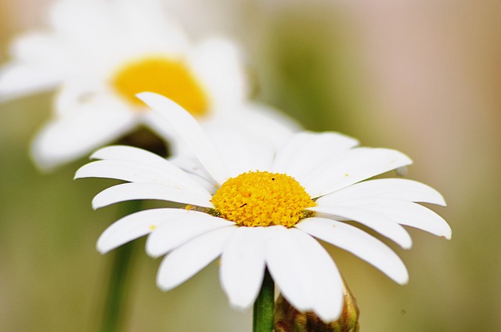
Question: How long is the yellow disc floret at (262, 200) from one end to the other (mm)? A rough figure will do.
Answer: 13 millimetres

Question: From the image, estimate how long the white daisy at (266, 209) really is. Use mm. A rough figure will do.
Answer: 46 millimetres

